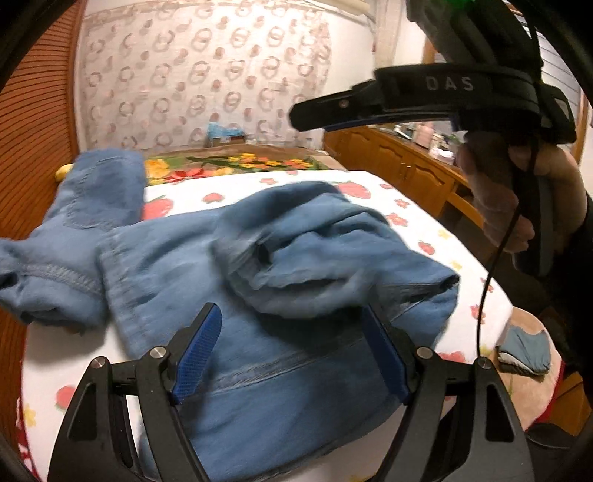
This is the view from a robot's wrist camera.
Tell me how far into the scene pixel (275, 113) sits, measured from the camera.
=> 184.2 cm from the camera.
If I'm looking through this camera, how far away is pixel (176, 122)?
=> Pixel (176, 122) sits about 155.6 cm away.
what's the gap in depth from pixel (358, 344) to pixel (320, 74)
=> 154.7 cm.
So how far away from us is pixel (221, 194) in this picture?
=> It's 34.7 cm away.
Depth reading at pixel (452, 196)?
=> Maybe 109.7 cm.
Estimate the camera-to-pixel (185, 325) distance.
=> Roughly 13.4 cm.
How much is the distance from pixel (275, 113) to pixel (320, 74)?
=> roughly 60.5 cm
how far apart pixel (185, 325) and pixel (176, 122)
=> Approximately 202.3 cm.
